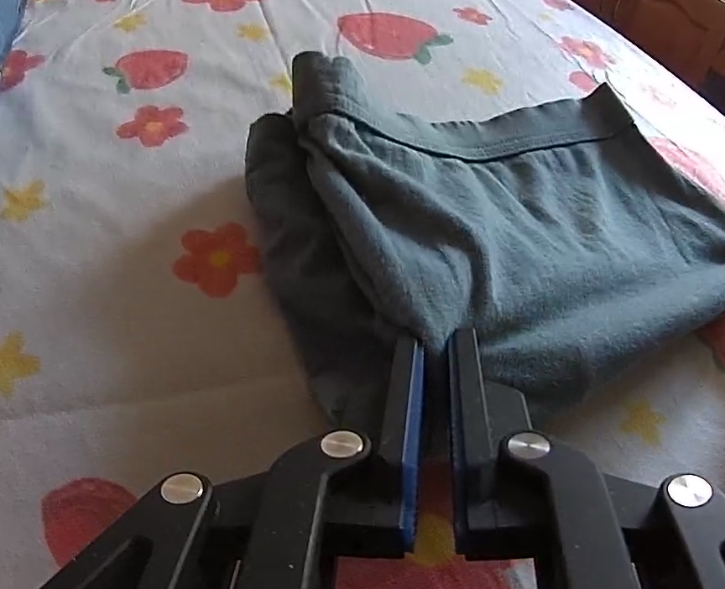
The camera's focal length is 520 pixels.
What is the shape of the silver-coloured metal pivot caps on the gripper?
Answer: Round and flat
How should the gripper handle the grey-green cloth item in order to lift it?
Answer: Pinch a fold securely, then lift gently
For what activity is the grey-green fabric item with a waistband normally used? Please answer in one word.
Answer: Wearing
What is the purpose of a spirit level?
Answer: Checking whether a surface is level
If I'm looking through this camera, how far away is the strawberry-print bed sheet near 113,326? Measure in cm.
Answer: 16.0
